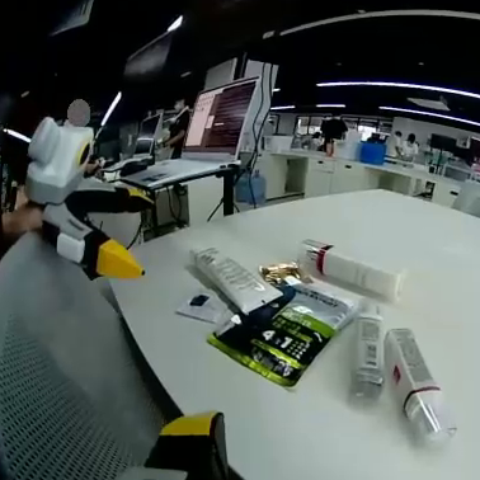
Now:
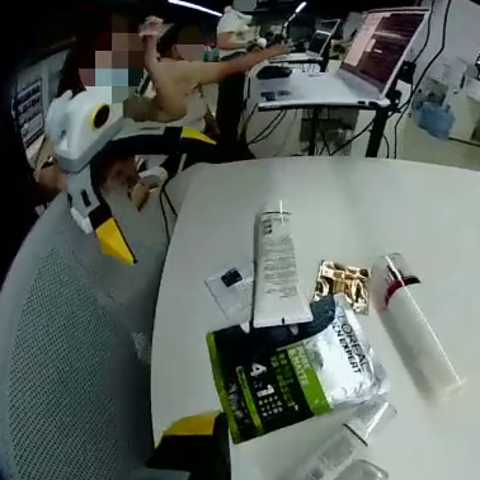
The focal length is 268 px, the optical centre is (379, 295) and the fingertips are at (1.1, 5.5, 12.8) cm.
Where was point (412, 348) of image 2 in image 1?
[354, 282]
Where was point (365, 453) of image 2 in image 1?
[387, 326]
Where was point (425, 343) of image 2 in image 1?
[362, 271]
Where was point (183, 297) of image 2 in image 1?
[164, 330]
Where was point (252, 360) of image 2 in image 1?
[259, 331]
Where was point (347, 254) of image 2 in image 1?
[272, 261]
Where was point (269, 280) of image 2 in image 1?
[235, 283]
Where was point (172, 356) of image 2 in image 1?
[179, 368]
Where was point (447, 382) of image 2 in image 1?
[393, 281]
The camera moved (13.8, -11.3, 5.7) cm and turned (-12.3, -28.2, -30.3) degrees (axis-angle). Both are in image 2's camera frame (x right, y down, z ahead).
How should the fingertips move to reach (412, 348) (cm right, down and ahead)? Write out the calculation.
Match in image 1: (354, 282)
Lens distortion: small
Corrected for the turn = (354, 282) rotated by (12.3, 28.2, 30.3) degrees = (516, 246)
Shift in x = 516 − 412 = 104 px
Pixels from centre = 516 − 379 = 137 px
Depth = (focal length × move right − pixels from centre × move ahead) / shift = (268 × 13.8 − 137 × 5.7) / 104 = (3698.4 − 780.9) / 104 = 2917.5 / 104 = 28.1 cm
Right of the camera ≈ 3.4 cm
Down from the camera ≈ 5.7 cm
From the fingertips = (right, down, depth) − fingertips = (3.4, 5.7, 28.1) − (1.1, 5.5, 12.8) = (2.3, 0.2, 15.3) cm
Between the fingers? no
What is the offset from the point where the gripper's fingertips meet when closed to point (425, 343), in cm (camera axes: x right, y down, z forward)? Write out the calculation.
Match in image 1: (362, 271)
Lens distortion: small
Corrected for the turn = (362, 271) rotated by (12.3, 28.2, 30.3) degrees = (532, 239)
Shift in x = 532 − 425 = 107 px
Pixels from centre = 532 − 379 = 153 px
Depth = (focal length × move right − pixels from centre × move ahead) / shift = (268 × 13.8 − 153 × 5.7) / 107 = (3698.4 − 872.1) / 107 = 2826.3 / 107 = 26.4 cm
Right of the camera = (x − centre x) × depth / focal length = (425 − 379) × 26.4 / 268 = 4.5 cm
Down from the camera = (y − centre y) × depth / focal length = (343 − 295) × 26.4 / 268 = 4.7 cm
From the fingertips = (right, down, depth) − fingertips = (4.5, 4.7, 26.4) − (1.1, 5.5, 12.8) = (3.4, -0.8, 13.6) cm
Between the fingers? no
